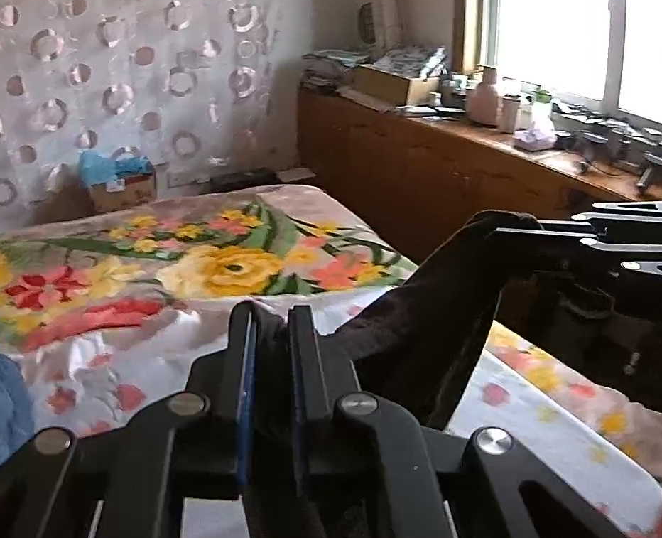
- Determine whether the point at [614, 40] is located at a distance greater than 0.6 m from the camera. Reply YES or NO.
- YES
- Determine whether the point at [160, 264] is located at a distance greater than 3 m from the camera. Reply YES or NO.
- NO
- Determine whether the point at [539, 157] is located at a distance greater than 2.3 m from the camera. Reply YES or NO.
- NO
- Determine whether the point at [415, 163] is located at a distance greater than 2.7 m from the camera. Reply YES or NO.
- NO
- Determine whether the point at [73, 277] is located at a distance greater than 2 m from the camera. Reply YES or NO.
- NO
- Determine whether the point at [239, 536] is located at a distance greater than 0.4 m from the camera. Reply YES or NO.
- NO
